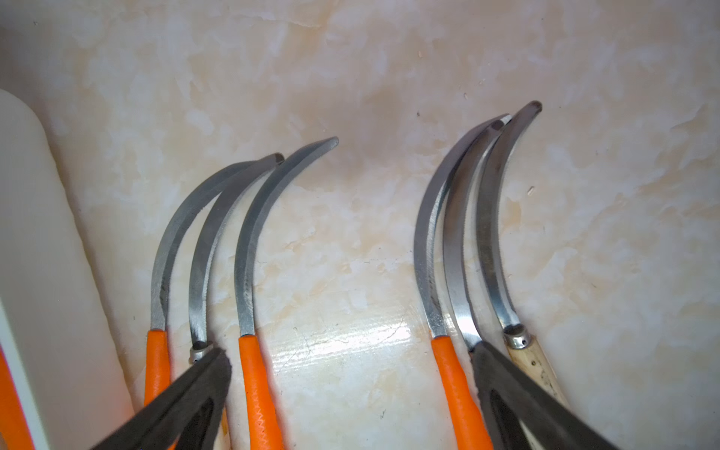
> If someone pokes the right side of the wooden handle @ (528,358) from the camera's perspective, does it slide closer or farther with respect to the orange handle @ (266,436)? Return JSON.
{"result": "closer"}
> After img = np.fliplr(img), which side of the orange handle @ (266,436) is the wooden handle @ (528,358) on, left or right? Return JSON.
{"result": "left"}
